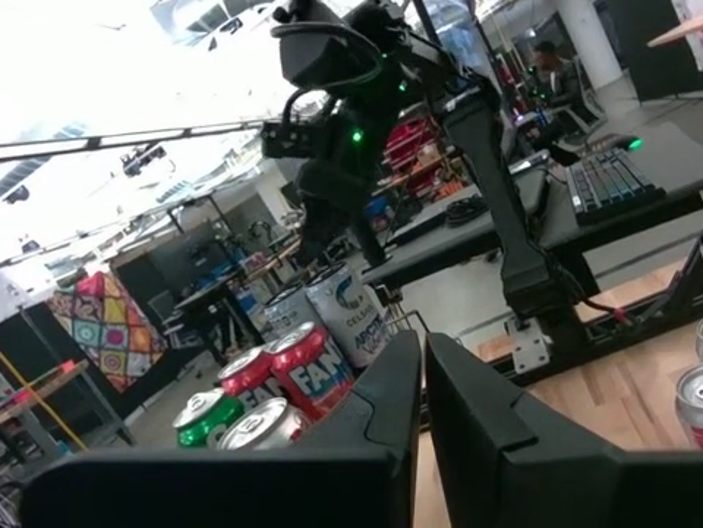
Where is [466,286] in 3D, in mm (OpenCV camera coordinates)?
(880, 173, 3572)

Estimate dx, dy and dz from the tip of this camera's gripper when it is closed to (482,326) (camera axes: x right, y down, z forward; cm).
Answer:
(78.3, 35.8, 273.0)

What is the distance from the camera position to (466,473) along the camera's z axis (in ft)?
0.23

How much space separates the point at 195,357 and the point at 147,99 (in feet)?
9.50

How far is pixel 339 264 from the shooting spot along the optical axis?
1.697 ft

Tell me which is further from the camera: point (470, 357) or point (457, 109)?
point (457, 109)

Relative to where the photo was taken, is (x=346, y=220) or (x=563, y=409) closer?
(x=346, y=220)

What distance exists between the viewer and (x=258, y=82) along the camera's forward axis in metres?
5.17

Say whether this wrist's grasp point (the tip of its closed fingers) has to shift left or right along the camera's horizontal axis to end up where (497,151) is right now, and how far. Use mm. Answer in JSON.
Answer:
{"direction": "right", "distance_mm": 179}

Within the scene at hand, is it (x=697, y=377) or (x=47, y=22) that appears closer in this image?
(x=697, y=377)

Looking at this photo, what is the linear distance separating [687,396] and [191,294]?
4361mm

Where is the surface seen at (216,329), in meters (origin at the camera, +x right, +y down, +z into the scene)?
(-1.252, 0.607, 4.484)

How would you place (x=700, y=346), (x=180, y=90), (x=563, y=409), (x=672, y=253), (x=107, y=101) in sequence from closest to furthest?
(x=700, y=346), (x=563, y=409), (x=672, y=253), (x=107, y=101), (x=180, y=90)

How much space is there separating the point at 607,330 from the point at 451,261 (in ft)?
1.50

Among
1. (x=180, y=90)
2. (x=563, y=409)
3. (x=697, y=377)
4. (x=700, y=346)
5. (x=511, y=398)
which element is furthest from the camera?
(x=180, y=90)

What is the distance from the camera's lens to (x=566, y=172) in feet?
4.00

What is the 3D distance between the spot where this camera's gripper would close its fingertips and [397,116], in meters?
0.37

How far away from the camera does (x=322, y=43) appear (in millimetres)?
371

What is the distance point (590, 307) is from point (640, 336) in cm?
8.2

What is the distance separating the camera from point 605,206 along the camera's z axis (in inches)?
33.82

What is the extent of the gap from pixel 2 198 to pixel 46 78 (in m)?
1.49

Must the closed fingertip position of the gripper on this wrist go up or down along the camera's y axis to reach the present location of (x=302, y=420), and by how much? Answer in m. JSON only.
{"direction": "down", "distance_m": 0.086}

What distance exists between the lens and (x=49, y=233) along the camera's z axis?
4.65 metres

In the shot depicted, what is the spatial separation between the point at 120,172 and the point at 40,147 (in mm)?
1401

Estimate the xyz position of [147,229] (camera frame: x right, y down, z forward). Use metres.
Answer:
(-2.059, -0.348, 4.917)

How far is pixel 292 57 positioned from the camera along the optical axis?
0.39m

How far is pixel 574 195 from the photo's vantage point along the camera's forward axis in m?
1.00
